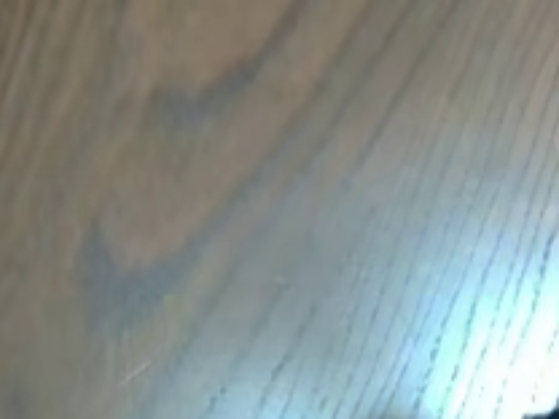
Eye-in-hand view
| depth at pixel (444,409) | 35.8 cm |
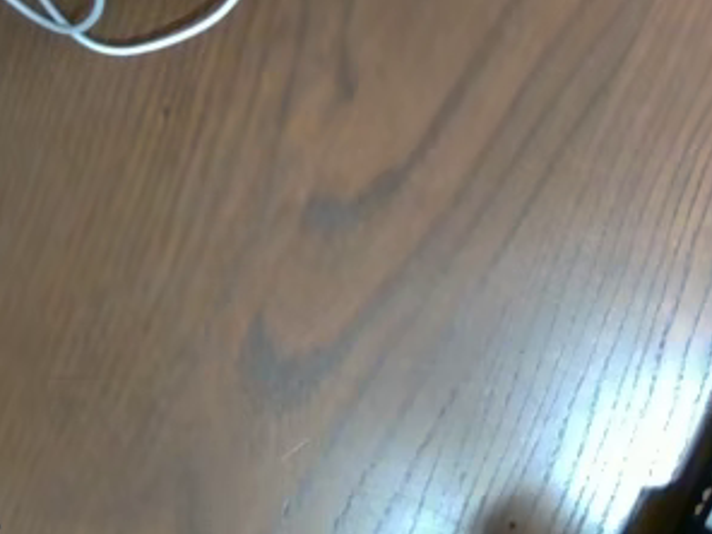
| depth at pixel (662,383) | 34.3 cm |
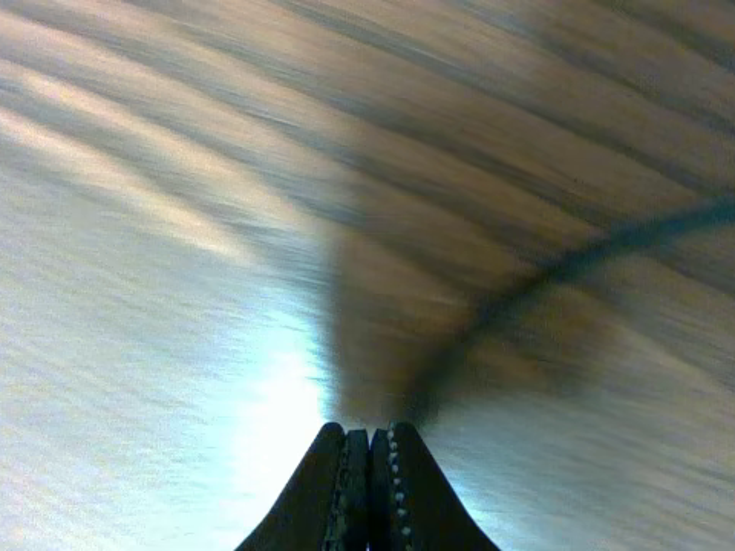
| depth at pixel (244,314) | 10.7 cm |
